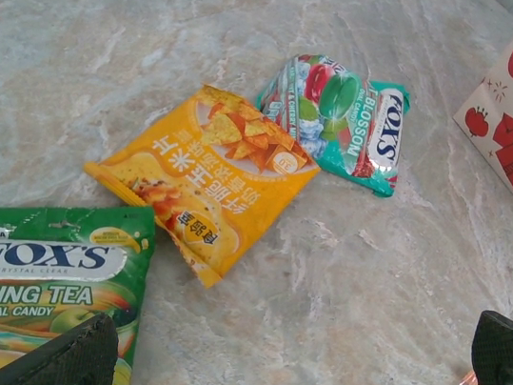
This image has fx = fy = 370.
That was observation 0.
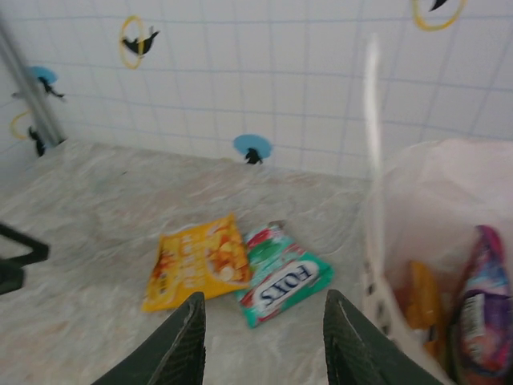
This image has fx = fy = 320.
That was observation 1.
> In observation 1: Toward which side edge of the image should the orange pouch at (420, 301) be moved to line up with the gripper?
left
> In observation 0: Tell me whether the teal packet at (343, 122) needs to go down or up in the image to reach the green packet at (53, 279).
down
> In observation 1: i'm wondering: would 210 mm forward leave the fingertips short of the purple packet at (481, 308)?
nope
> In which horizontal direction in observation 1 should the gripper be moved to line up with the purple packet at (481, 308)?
right
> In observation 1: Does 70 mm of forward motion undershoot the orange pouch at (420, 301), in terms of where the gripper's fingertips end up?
yep
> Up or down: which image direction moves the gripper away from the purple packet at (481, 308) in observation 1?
up
